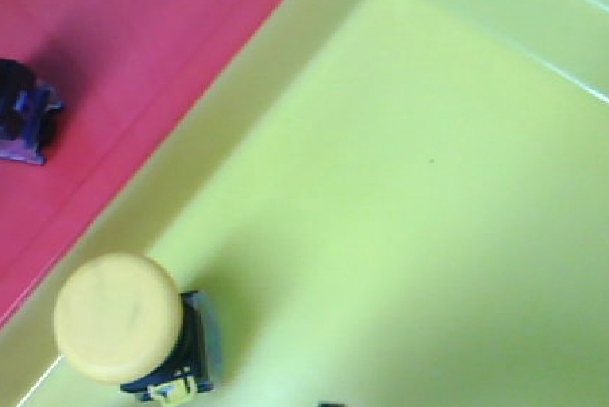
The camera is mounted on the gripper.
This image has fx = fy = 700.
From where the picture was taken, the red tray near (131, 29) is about 308 mm away.
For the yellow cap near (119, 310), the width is 37 mm.
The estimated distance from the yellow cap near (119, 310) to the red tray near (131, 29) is 160 mm.
